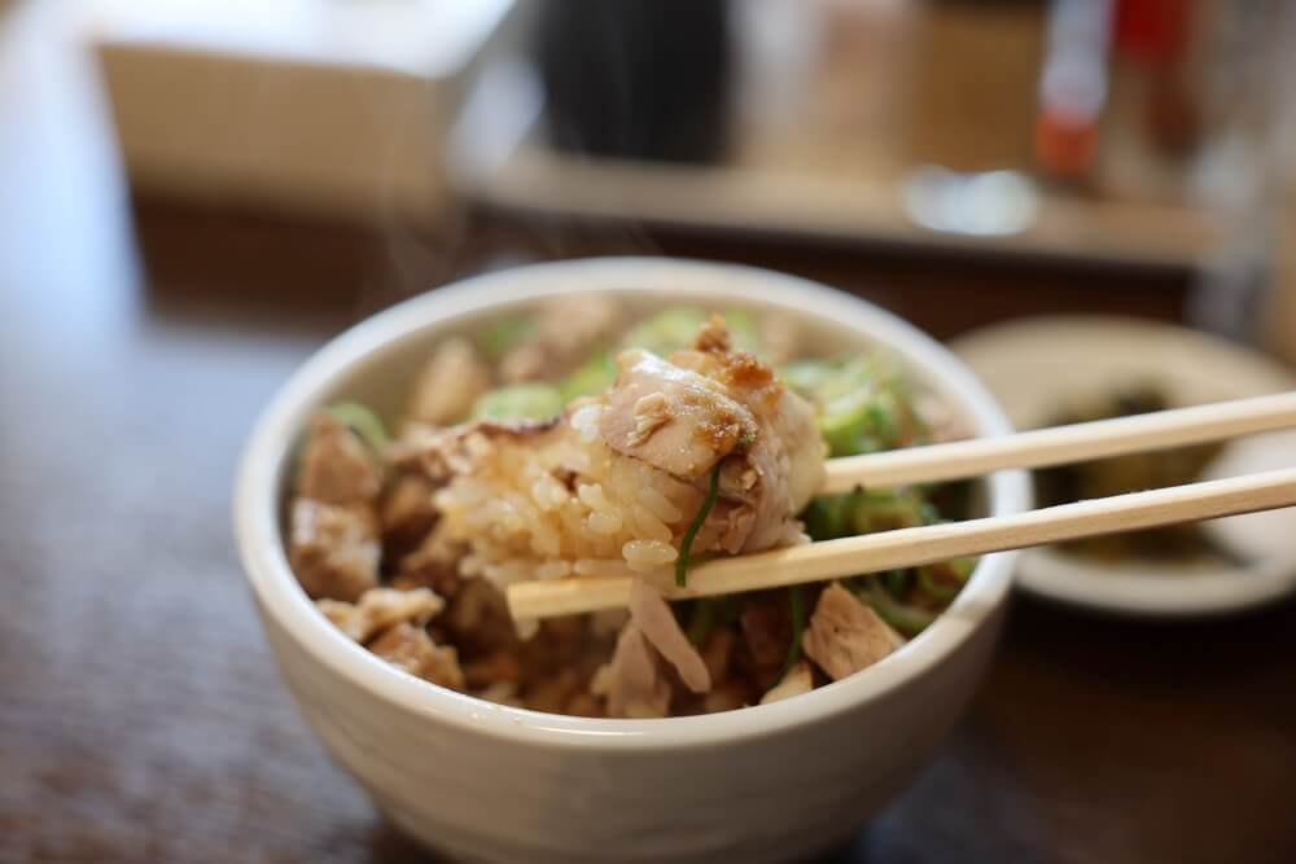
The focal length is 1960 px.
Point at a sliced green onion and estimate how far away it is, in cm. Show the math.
Position in the image: (696, 527)
Endpoints: (675, 583), (719, 464)
Size in the image = √((719 - 675)² + (583 - 464)²) = 127 px
Physical size ≈ 2.0 cm
Depth = focal length × physical size / size in the image = 1960 × 2.0 / 127 = 30.9 cm
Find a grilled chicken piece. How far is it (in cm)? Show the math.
Position in the image: (723, 434)
Endpoints: (627, 351), (801, 533)
Size in the image = √((801 - 627)² + (533 - 351)²) = 252 px
Physical size ≈ 4.0 cm
Depth = focal length × physical size / size in the image = 1960 × 4.0 / 252 = 31.1 cm
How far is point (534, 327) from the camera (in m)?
0.395
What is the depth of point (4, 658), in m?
0.404
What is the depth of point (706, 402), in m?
0.305
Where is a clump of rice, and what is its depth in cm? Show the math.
Position in the image: (563, 505)
Endpoints: (436, 500), (695, 511)
Size in the image = √((695 - 436)² + (511 - 500)²) = 259 px
Physical size ≈ 4.2 cm
Depth = focal length × physical size / size in the image = 1960 × 4.2 / 259 = 31.8 cm
